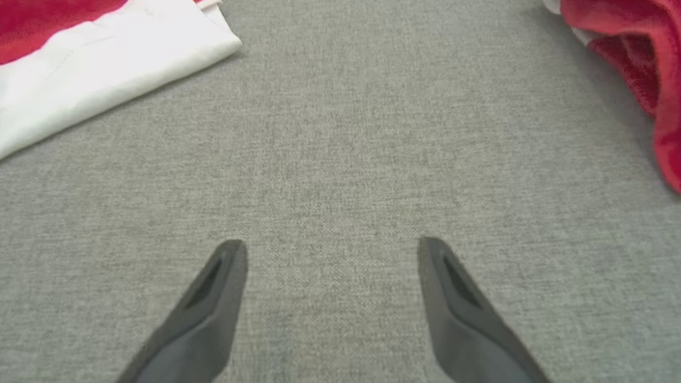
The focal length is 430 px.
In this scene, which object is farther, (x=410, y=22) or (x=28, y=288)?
(x=410, y=22)

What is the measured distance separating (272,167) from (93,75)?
0.096m

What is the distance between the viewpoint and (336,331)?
120 mm

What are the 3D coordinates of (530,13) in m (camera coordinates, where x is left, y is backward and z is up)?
(-0.096, -0.227, 0.090)

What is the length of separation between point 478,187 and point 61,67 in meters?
0.185

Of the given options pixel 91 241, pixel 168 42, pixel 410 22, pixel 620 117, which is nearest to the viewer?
pixel 91 241

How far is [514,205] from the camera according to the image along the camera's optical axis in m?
0.145

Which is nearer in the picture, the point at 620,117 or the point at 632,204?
the point at 632,204

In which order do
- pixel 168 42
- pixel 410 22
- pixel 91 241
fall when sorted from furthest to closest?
pixel 410 22 > pixel 168 42 > pixel 91 241

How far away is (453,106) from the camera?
17.9cm

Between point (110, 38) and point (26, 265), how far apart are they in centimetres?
11.6

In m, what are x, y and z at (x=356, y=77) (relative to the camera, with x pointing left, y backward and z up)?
(-0.007, -0.195, 0.051)

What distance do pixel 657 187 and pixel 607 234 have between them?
0.097 feet

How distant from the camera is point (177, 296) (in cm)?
12.8

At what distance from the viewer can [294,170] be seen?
0.159 m

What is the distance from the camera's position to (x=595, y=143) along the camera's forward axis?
16.3cm

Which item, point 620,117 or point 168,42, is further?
point 168,42

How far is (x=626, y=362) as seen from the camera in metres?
0.113

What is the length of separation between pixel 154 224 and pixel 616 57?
0.634 feet

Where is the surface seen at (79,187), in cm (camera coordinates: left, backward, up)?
(9.9, -15.7, 0.2)

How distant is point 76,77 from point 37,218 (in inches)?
2.74

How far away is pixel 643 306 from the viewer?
122mm

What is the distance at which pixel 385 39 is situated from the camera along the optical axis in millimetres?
216
